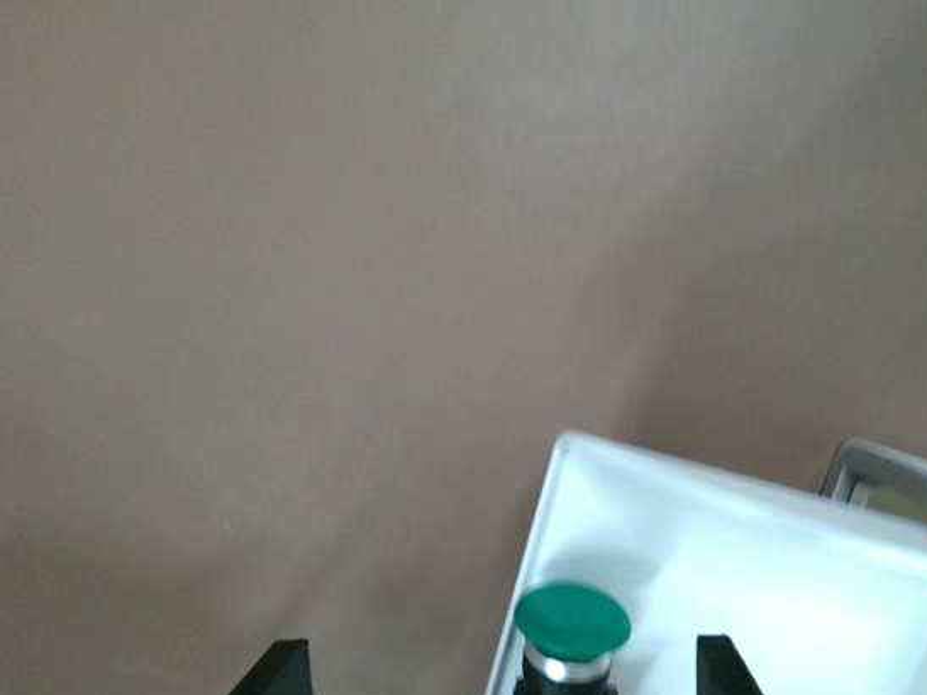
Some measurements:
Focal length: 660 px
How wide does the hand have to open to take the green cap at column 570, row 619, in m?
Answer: 0.031 m
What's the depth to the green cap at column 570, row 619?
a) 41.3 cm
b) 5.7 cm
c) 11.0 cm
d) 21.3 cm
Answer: d
